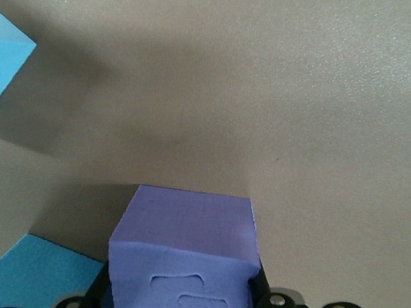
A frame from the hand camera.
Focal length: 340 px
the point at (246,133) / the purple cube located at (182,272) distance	7.5 cm
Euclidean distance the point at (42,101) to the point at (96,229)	7.5 cm
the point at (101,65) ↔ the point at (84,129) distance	3.5 cm
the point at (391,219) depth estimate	18.4 cm
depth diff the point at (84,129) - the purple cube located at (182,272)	4.2 cm
